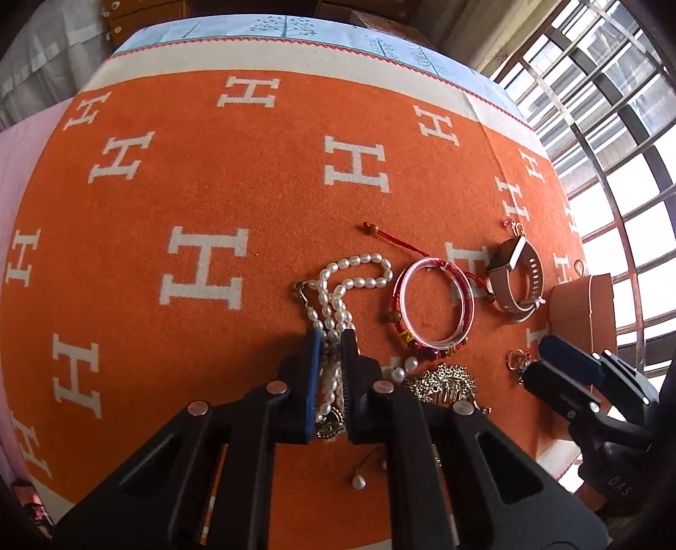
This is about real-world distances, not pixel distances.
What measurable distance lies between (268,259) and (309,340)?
5.0cm

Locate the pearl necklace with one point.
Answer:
(338, 288)

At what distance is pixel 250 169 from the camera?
0.486 ft

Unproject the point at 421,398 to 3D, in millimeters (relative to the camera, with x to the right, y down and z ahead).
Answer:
(52, 76, 128)

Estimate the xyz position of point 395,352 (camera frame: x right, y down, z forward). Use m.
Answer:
(0.036, 0.049, 0.138)

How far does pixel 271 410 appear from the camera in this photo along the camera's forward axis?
6.8 centimetres

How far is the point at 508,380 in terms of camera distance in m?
0.151

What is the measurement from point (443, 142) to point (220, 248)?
207 mm

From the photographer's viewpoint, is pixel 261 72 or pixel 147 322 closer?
pixel 147 322

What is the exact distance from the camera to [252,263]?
0.133 meters

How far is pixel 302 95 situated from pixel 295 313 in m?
0.170

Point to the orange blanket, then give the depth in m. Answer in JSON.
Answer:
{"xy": [262, 178], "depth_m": 0.148}

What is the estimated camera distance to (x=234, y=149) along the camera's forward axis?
15.0cm

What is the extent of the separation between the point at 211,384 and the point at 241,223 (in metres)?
0.087

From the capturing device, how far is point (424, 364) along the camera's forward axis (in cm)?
13.9

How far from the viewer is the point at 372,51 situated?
0.239 metres

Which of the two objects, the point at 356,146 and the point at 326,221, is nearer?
the point at 326,221

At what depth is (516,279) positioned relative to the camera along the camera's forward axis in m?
0.180

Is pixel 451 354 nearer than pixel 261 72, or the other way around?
pixel 451 354
